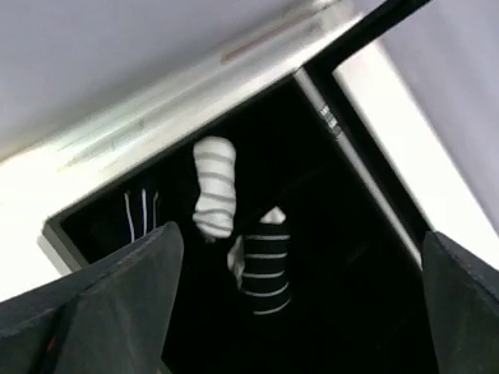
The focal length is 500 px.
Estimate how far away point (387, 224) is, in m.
0.500
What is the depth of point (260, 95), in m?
0.448
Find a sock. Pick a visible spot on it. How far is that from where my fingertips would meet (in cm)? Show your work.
Where the fingertips would meet: at (301, 240), depth ≈ 14.9 cm
Sock: at (213, 152), depth ≈ 42.1 cm
Forward = object depth − fingertip depth = 42.1 − 14.9 = 27.2 cm
Right of the fingertips ≈ -8.4 cm
Down from the fingertips ≈ -4.1 cm
Total distance = √(forward² + right² + down²) = √(27.2² + (-8.4)² + (-4.1)²) = 28.8 cm
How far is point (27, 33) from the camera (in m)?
0.226
